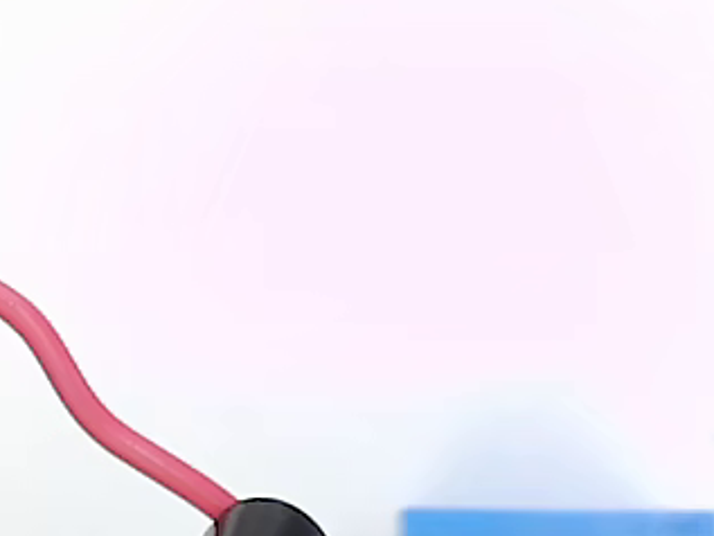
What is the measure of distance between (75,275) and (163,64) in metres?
0.050

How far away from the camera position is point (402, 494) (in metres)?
0.302

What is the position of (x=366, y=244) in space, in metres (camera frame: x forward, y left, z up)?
(0.317, -0.002, 0.005)

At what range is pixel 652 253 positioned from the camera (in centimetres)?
31.5

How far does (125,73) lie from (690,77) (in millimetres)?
122

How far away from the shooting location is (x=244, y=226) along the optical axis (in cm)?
31.9

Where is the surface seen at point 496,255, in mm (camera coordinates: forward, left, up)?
(316, -28, 3)

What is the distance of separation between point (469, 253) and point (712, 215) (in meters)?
0.051

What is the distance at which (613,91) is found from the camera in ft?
1.070

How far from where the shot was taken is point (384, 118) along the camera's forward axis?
326 mm

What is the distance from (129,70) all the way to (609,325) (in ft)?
0.378

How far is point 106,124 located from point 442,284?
7.9cm

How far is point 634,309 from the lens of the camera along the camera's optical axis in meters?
0.312

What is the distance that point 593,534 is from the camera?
243 mm

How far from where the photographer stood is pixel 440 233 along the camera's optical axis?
318 millimetres

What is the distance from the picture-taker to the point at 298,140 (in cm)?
32.5

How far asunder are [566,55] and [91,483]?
13.4 cm

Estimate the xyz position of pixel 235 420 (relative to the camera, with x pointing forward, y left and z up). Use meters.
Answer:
(0.307, 0.024, -0.030)
